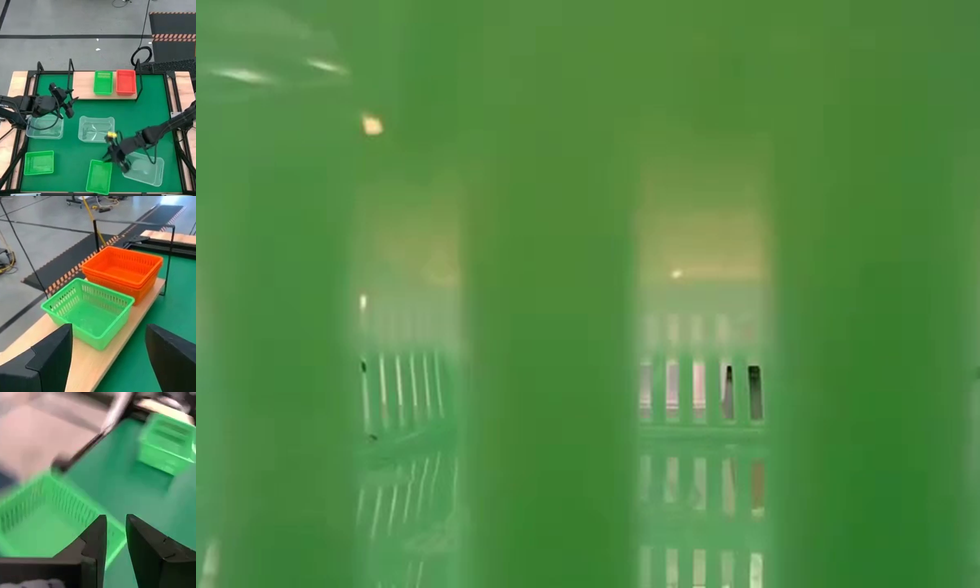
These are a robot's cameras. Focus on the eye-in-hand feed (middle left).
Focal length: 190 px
Counting only the direction the gripper points, the green basket @ (90, 312) is ahead of the jaw tips by 29.1 centimetres.
Measured left/right from the fingertips, the green basket @ (90, 312) sits 1.4 centimetres to the left.
